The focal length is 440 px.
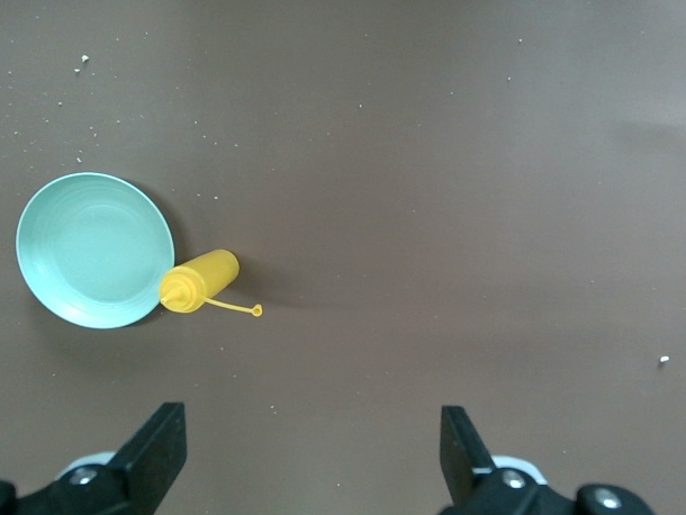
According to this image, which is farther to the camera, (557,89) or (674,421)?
(674,421)

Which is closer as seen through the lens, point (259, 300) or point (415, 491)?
point (259, 300)

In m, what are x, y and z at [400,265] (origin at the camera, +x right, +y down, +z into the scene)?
(0.076, 0.011, 0.570)

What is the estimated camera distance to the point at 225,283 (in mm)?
513

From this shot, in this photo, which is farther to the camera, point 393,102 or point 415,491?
point 415,491

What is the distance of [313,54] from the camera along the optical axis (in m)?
0.53

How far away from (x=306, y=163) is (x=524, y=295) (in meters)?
0.34

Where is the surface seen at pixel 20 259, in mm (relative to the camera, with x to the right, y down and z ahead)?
(-404, 2, 544)

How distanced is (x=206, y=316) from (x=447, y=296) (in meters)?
0.32

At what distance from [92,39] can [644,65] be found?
678mm

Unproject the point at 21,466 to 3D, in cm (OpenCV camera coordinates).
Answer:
(-45.9, 29.8, 62.0)

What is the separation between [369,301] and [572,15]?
0.43 m

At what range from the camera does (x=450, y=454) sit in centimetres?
13.3

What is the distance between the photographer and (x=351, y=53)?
1.733 feet

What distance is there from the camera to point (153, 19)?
52.3 cm

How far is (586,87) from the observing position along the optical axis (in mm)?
534

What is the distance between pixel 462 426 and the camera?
12.9 centimetres

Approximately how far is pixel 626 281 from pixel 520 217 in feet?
0.57

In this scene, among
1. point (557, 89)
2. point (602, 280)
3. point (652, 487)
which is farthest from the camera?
point (652, 487)

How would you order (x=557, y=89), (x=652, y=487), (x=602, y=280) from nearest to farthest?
(x=557, y=89), (x=602, y=280), (x=652, y=487)

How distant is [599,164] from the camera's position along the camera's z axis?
549 millimetres

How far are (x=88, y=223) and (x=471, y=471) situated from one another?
58.1 centimetres

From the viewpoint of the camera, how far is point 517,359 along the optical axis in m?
0.59
